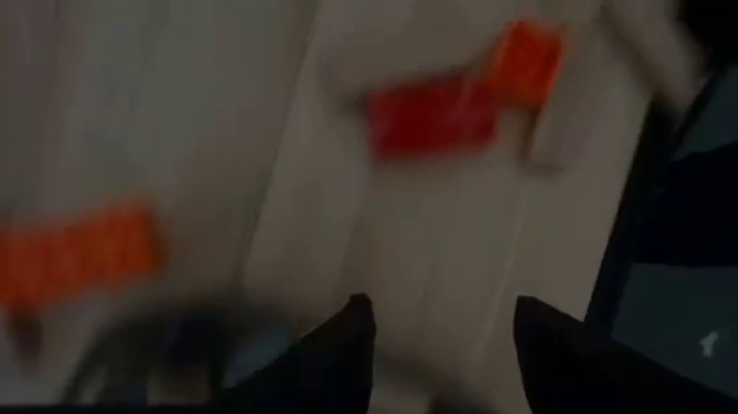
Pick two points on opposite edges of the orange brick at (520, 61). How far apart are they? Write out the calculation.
Real span ≈ 3.4 cm
Edges: (495, 52), (555, 75)
Span in the image = sqrt((555 - 495)^2 + (75 - 52)^2) = 64 px
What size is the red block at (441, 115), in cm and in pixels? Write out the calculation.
Real span ≈ 6.4 cm
Edges: (371, 125), (497, 108)
Span in the image = sqrt((497 - 371)^2 + (125 - 108)^2) = 127 px
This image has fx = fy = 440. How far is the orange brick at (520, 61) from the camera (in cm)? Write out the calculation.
Depth = focal length * real span / span in the image = 440 * 3.4 / 64 = 23.4 cm
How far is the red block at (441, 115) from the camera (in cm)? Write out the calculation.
Depth = focal length * real span / span in the image = 440 * 6.4 / 127 = 22.2 cm
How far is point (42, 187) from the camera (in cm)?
19.7
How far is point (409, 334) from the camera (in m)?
0.241
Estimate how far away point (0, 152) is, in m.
0.193
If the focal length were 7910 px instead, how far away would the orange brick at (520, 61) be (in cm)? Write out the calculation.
Depth = focal length * real span / span in the image = 7910 * 3.4 / 64 = 420.2 cm
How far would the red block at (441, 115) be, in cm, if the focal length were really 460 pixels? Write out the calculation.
Depth = focal length * real span / span in the image = 460 * 6.4 / 127 = 23.2 cm
